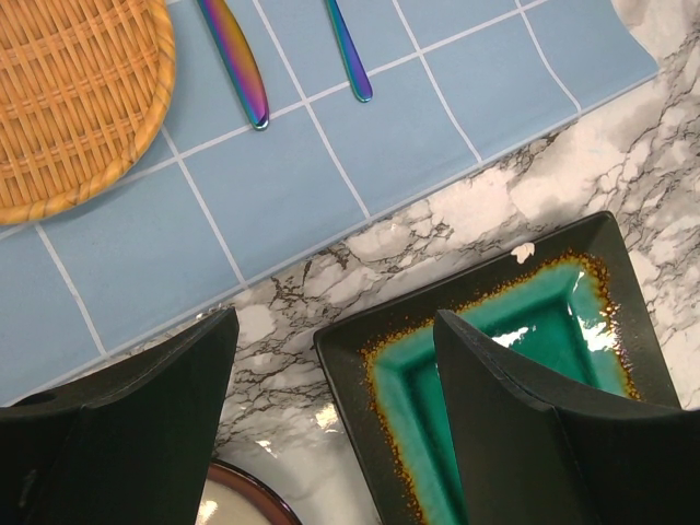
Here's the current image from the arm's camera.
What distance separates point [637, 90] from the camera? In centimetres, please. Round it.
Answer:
Approximately 31 cm
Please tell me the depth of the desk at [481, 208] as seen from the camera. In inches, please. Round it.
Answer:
Approximately 11 in
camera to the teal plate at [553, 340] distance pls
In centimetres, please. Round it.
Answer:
Approximately 28 cm
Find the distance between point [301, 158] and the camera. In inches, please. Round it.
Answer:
Approximately 10 in
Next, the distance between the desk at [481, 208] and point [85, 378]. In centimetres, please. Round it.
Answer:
Approximately 25 cm
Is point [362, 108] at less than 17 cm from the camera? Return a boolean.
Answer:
False
